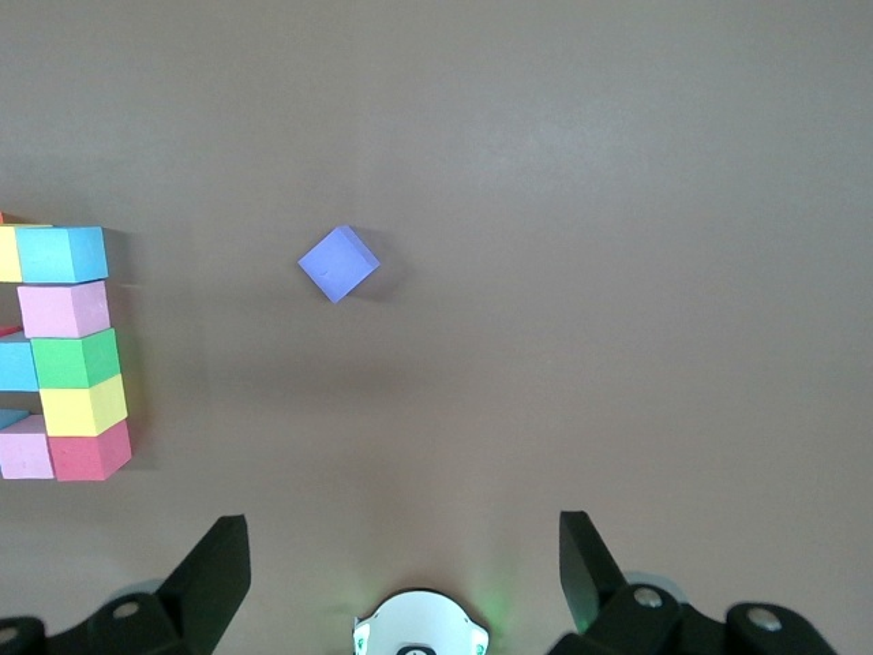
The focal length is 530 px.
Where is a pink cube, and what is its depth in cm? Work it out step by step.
Position in the image: (59, 310)
Endpoints: (62, 286), (65, 338)
Apparent span = √((65 − 62)² + (338 − 286)²) = 52 px
Actual span ≈ 5.9 cm
Distance = focal length × actual span ÷ apparent span = 530 × 5.9 ÷ 52 = 60.1 cm
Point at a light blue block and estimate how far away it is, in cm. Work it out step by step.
Position in the image: (337, 265)
Endpoints: (317, 283), (362, 242)
Apparent span = √((362 − 317)² + (283 − 242)²) = 61 px
Actual span ≈ 6.7 cm
Distance = focal length × actual span ÷ apparent span = 530 × 6.7 ÷ 61 = 58.2 cm
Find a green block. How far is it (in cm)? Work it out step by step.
Position in the image: (68, 362)
Endpoints: (73, 339), (80, 388)
Apparent span = √((80 − 73)² + (388 − 339)²) = 49 px
Actual span ≈ 5.8 cm
Distance = focal length × actual span ÷ apparent span = 530 × 5.8 ÷ 49 = 62.7 cm
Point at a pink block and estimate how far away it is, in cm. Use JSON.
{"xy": [83, 457], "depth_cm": 63.1}
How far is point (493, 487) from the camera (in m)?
0.693
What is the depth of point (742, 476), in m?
0.678
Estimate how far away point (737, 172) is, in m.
0.593
